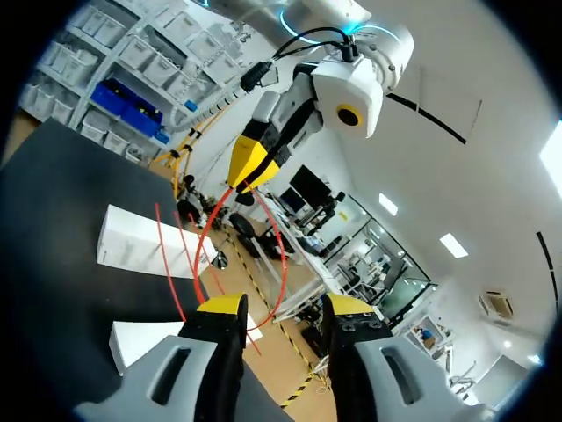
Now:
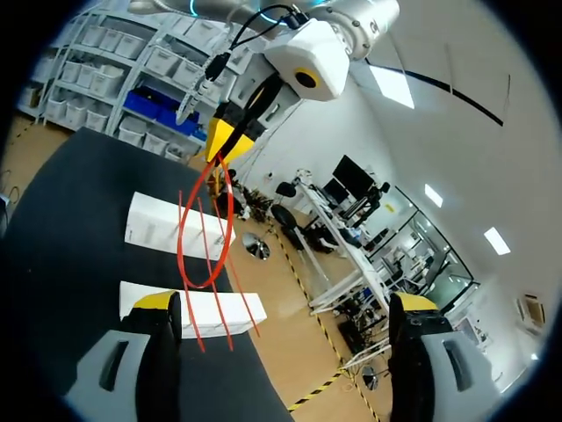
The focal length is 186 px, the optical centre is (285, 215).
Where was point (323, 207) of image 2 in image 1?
[280, 216]
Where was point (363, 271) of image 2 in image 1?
[322, 278]
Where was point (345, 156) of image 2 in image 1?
[303, 166]
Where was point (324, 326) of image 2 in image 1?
[288, 333]
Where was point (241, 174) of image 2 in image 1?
[198, 180]
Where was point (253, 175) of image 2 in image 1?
[209, 181]
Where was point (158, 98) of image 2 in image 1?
[125, 93]
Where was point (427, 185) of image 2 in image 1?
[381, 194]
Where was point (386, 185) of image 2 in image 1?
[342, 194]
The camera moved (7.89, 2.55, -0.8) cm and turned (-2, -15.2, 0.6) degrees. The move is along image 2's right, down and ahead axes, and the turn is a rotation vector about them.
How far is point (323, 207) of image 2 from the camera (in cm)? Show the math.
Match in image 1: (280, 216)
Lens distortion: small
Without the rotation = (280, 216) rotated by (2, 15.2, -0.6) degrees = (330, 209)
Shift in x = 330 − 323 = 7 px, too small to triangulate
Estimated depth ≈ 220.4 cm
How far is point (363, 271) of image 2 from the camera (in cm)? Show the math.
Match in image 1: (322, 278)
Lens distortion: too large to triangulate
Estimated depth ≈ 156.8 cm
